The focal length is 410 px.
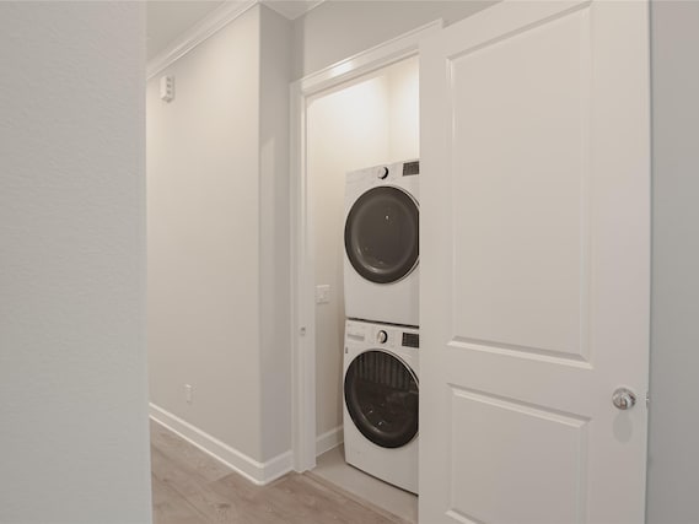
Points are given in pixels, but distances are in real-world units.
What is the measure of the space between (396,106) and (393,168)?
42.5 inches

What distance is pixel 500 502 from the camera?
4.91 ft

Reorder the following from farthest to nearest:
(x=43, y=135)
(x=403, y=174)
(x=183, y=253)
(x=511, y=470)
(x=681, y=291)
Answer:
1. (x=183, y=253)
2. (x=403, y=174)
3. (x=511, y=470)
4. (x=681, y=291)
5. (x=43, y=135)

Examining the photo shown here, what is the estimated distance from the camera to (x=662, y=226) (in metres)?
1.18

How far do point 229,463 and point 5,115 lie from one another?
2.55 meters

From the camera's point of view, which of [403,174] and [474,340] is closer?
[474,340]

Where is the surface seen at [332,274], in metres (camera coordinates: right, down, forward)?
(-0.12, 0.09, 2.82)

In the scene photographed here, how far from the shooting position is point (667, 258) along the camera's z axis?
1.17 metres

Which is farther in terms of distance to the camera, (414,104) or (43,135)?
(414,104)

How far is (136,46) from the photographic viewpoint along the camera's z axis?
1.47 feet

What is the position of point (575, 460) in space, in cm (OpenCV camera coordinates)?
(75, 66, 131)

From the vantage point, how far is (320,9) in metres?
2.21

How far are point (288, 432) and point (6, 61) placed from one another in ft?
7.87

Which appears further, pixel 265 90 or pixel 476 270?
pixel 265 90

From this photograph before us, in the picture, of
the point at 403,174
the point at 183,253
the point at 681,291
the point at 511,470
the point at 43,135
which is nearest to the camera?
the point at 43,135

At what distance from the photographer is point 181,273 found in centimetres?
288

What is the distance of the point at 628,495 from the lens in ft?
3.96

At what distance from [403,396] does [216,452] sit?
50.1 inches

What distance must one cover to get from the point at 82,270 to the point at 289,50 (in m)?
2.34

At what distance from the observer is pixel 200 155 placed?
2.68 meters

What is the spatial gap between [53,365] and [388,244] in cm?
196

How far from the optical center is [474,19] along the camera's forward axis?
151 cm

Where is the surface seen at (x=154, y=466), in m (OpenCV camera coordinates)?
(-1.18, 1.24, 2.49)
